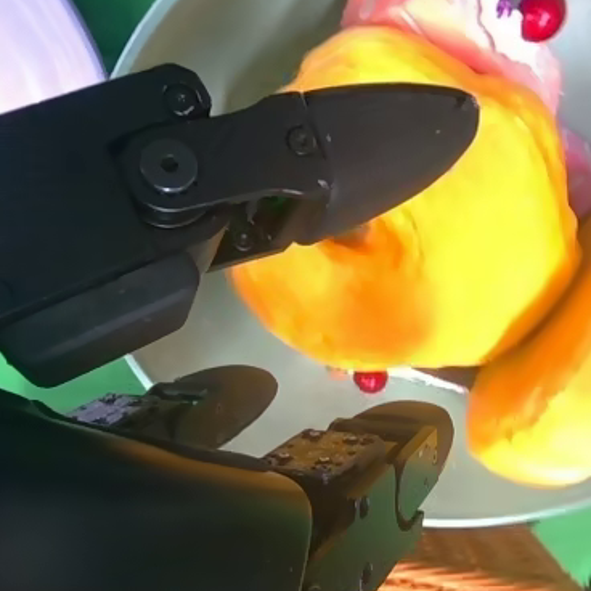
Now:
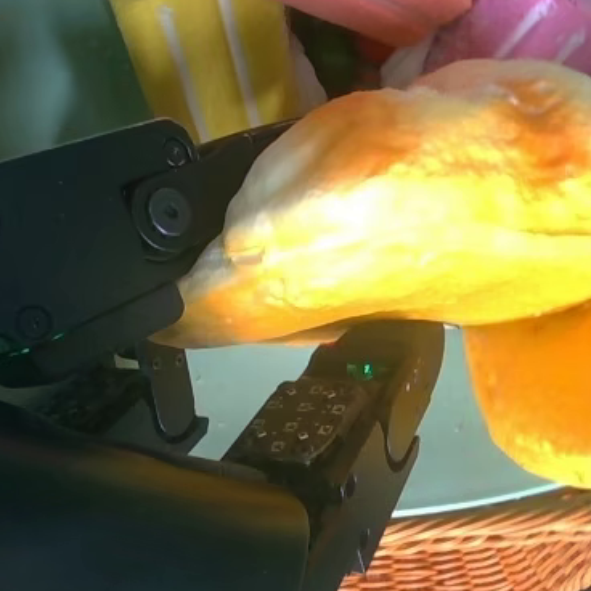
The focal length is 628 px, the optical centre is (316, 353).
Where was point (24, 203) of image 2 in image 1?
on the gripper
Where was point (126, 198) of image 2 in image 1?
on the gripper
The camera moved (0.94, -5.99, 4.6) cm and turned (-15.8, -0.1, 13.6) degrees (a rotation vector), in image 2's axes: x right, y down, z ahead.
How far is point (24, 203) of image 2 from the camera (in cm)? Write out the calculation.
In image 1: it moves with the camera, so can't triangulate
Estimated depth ≈ 6.9 cm
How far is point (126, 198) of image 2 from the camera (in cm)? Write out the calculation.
In image 1: it moves with the camera, so can't triangulate
Estimated depth ≈ 7.6 cm
